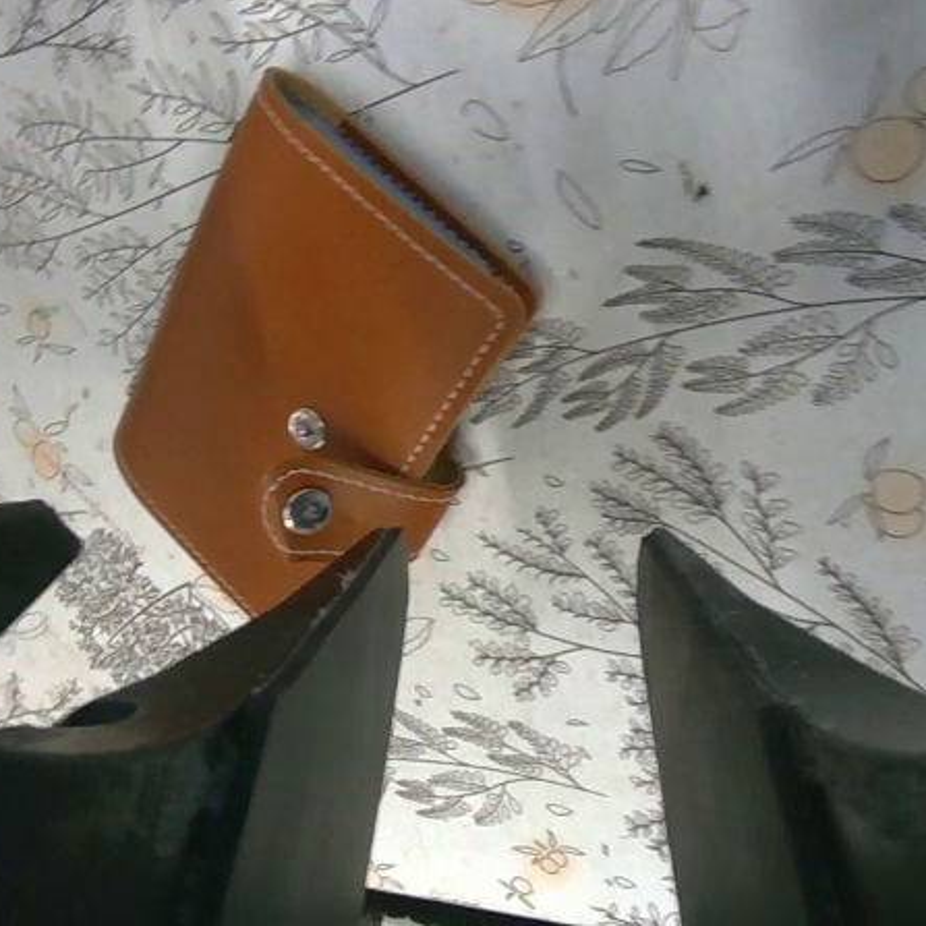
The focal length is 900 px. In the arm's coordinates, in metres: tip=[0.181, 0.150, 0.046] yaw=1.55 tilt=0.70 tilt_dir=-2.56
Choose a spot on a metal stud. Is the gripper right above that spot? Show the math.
Metal stud: at (311, 502)
Where the gripper would land: (611, 467)
Error right in the image ≈ -0.052 m
Error up in the image ≈ -0.004 m
Image right, in the arm's axes = (cos(yaw), sin(yaw)) = (cos(1.55), sin(1.55)) = (0.021, 1.000)
Image up, in the arm's axes = (-sin(yaw), cos(yaw)) = (-1.000, 0.021)
Move = error right * image right + error up * image up = -0.052 * (0.021, 1.000) + (-0.004) * (-1.000, 0.021) = (0.003, -0.052) m
Target = tip + move = (0.181, 0.150) + (0.003, -0.052) = (0.184, 0.098) m
Length of the move = sqrt(0.003^2 + (-0.052)^2) = 0.052 m
Lined up (within 0.02 m)? 0.052 >= 0.02, so no
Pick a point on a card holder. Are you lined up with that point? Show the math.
Card holder: at (349, 313)
Where the gripper would land: (611, 467)
Error right in the image ≈ -0.046 m
Error up in the image ≈ 0.033 m
Image right, in the arm's axes = (cos(yaw), sin(yaw)) = (cos(1.55), sin(1.55)) = (0.021, 1.000)
Image up, in the arm's axes = (-sin(yaw), cos(yaw)) = (-1.000, 0.021)
Move = error right * image right + error up * image up = -0.046 * (0.021, 1.000) + 0.033 * (-1.000, 0.021) = (-0.034, -0.045) m
Target = tip + move = (0.181, 0.150) + (-0.034, -0.045) = (0.147, 0.105) m
Length of the move = sqrt((-0.034)^2 + (-0.045)^2) = 0.056 m
Lined up (within 0.02 m)? 0.056 >= 0.02, so no
